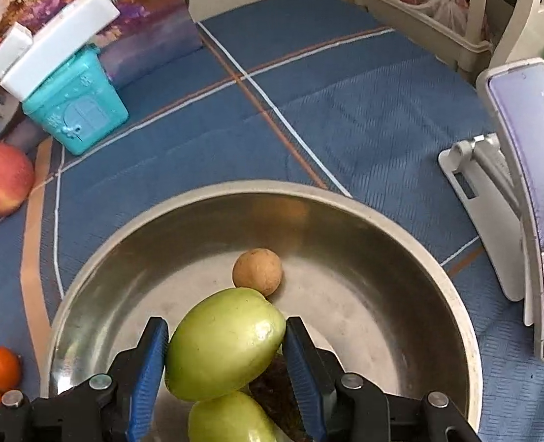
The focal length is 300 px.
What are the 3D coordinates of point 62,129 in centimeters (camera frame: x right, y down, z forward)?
(-17.8, -8.6, 20.9)

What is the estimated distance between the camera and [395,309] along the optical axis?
5.44 inches

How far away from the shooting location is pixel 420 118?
202 mm

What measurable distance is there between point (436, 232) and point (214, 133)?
0.548 ft

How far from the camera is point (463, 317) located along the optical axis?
0.109 metres

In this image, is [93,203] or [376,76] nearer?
[93,203]

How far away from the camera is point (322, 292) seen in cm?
15.5

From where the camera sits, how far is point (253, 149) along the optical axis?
0.672 feet

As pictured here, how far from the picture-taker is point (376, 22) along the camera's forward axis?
0.276m

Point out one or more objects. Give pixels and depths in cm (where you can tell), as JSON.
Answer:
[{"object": "white stand", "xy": [498, 241]}, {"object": "green fruit", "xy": [223, 346], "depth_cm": 8.7}, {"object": "dark wrinkled fruit", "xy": [275, 395], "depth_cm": 11.3}]

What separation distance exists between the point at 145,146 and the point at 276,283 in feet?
0.518

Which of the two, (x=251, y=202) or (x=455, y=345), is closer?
(x=455, y=345)

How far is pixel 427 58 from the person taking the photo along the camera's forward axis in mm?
238

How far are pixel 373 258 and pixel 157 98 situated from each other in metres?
0.234

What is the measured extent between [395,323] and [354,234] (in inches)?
1.94

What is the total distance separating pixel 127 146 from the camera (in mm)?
228

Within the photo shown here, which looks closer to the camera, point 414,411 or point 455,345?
point 414,411

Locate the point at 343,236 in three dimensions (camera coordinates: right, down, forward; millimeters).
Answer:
(36, 7, 148)
